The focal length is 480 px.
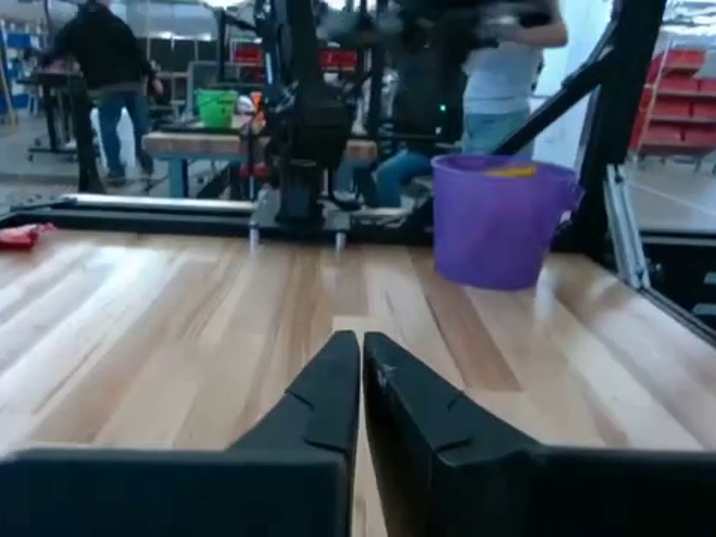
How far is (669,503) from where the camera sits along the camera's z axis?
0.124ft

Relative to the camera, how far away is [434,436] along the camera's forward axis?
6.2cm

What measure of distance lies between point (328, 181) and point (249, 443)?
576 mm

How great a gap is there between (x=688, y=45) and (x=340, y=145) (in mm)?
6223

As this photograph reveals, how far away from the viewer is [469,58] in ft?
1.31

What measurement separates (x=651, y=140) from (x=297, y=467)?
257.96 inches

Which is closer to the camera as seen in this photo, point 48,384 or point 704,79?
point 48,384

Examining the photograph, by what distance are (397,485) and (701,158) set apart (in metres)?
6.52

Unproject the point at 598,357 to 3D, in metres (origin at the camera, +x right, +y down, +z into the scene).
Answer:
(0.186, 0.069, 0.390)

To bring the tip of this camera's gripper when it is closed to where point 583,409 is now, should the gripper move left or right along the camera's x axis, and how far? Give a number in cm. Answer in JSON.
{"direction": "right", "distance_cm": 14.5}

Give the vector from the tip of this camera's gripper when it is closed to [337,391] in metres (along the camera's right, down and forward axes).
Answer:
(-0.004, -0.001, -0.036)

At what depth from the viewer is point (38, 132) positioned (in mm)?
5135

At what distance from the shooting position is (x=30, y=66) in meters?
4.58

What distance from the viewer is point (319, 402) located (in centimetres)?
7.0

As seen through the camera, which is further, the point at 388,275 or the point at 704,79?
the point at 704,79

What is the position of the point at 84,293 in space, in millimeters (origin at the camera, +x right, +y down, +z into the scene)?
(-256, 23, 430)

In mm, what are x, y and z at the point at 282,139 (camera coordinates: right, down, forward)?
(-89, -151, 561)

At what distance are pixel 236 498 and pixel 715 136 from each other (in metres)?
6.71

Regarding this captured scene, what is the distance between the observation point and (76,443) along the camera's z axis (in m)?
0.25

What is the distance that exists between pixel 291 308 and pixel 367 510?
22.6 cm

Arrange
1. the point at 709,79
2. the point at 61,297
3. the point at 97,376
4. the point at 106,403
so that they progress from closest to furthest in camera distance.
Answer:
the point at 106,403, the point at 97,376, the point at 61,297, the point at 709,79

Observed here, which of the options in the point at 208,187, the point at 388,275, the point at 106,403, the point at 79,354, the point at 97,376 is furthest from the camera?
the point at 208,187

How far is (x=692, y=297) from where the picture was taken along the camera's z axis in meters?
0.64

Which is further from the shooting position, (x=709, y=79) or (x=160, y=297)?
(x=709, y=79)

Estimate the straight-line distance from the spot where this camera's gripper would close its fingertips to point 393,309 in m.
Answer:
0.34

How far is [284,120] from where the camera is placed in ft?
1.81

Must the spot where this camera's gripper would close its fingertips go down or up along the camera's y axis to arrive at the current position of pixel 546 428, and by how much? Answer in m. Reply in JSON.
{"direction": "down", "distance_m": 0.078}
